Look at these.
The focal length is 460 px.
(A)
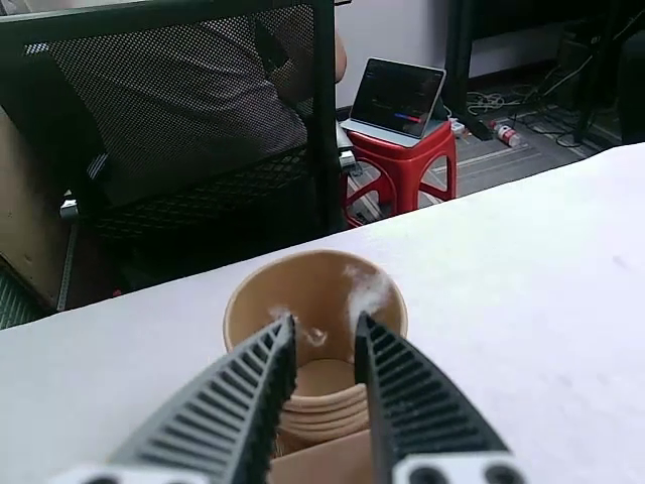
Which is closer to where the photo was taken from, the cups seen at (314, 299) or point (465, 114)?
cups seen at (314, 299)
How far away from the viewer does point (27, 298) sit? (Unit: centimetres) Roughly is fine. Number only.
87
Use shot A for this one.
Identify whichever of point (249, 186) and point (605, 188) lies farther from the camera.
point (249, 186)
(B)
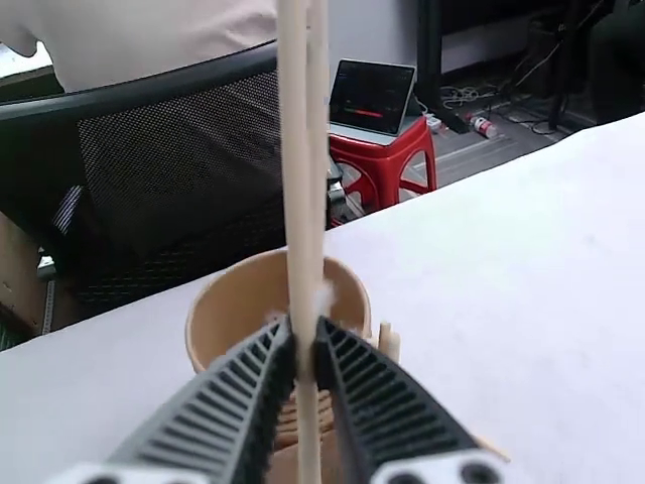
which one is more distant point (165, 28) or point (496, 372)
point (165, 28)
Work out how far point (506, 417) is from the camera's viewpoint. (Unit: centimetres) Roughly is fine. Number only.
32
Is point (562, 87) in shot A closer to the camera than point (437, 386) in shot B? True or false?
false
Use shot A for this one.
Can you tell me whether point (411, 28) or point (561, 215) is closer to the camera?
point (561, 215)
